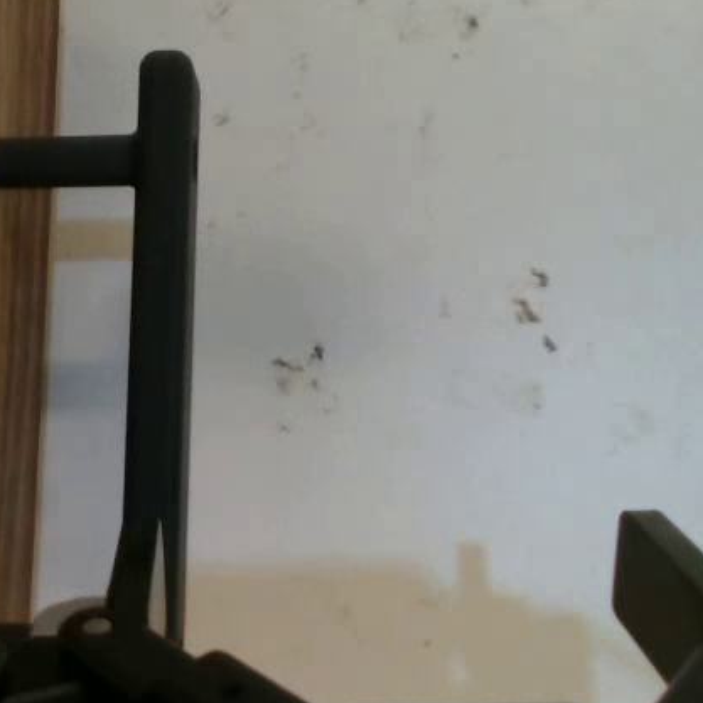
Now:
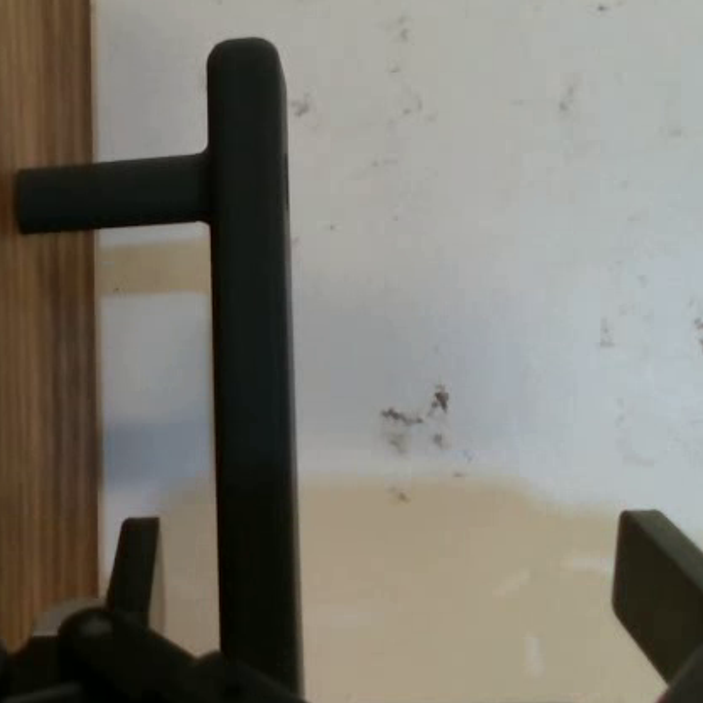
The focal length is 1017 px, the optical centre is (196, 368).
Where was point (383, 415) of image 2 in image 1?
[273, 363]
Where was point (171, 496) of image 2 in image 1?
[96, 424]
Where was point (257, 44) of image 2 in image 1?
[176, 55]
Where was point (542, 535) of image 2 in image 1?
[389, 461]
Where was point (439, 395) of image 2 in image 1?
[316, 348]
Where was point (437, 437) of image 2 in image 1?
[314, 382]
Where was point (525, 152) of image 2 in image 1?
[392, 163]
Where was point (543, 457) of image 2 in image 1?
[393, 400]
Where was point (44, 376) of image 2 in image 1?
[2, 305]
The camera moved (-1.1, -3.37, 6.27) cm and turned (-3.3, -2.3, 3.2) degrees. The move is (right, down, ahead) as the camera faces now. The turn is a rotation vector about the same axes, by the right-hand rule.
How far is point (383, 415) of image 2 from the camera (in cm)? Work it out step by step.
In image 1: (273, 363)
Lens distortion: small
Corrected for the turn = (273, 363) rotated by (3.3, 2.3, -3.2) degrees = (312, 299)
Disparity in y = 299 - 415 = -116 px
Pixels from centre = 299 - 368 = -69 px
Depth = (focal length * move down - pixels from centre * move ahead) / disparity = (1017 * (-3.37) - (-69) * 6.27) / (-116) = (-3427.29 - (-432.63)) / (-116) = -2994.66 / (-116) = 25.8 cm
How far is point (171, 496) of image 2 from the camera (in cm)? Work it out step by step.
In image 1: (96, 424)
Lens distortion: small
Corrected for the turn = (96, 424) rotated by (3.3, 2.3, -3.2) degrees = (139, 370)
Disparity in y = 370 - 496 = -126 px
Pixels from centre = 370 - 368 = 2 px
Depth = (focal length * move down - pixels from centre * move ahead) / disparity = (1017 * (-3.37) - 2 * 6.27) / (-126) = (-3427.29 - 12.54) / (-126) = -3439.83 / (-126) = 27.3 cm
